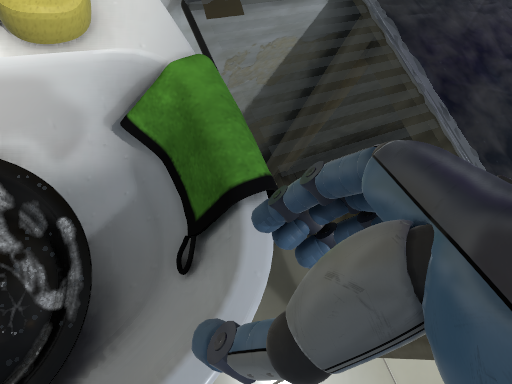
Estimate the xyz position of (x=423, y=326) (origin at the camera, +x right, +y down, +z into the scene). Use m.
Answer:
(0.034, 0.027, 0.076)

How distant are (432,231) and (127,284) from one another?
0.322 m

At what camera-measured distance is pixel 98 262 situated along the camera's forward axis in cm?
36.4

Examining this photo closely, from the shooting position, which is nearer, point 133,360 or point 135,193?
point 133,360

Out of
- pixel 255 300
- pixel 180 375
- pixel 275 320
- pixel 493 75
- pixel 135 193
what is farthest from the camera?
pixel 493 75

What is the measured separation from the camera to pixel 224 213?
29.7cm

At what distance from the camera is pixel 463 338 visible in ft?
0.199

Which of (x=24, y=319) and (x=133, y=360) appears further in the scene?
(x=24, y=319)

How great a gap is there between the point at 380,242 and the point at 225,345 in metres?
0.060

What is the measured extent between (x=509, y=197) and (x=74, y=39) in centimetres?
32.3

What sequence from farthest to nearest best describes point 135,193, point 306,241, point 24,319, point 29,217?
1. point 135,193
2. point 29,217
3. point 24,319
4. point 306,241

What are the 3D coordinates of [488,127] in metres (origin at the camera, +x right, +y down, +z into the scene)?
(0.297, -0.083, 0.482)

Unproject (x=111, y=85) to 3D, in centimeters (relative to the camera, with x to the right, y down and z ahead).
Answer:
(-12.8, -9.4, 33.3)

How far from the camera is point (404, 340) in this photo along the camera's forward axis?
7.8cm

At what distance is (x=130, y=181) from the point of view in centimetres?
37.7

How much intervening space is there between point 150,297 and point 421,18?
511 millimetres

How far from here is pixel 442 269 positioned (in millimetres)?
66

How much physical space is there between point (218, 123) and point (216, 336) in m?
0.203

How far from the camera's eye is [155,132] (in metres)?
0.334

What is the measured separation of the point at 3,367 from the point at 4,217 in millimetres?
122

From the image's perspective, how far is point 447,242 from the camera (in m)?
0.069

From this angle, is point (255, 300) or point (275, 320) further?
point (255, 300)

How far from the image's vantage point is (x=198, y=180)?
0.312 meters
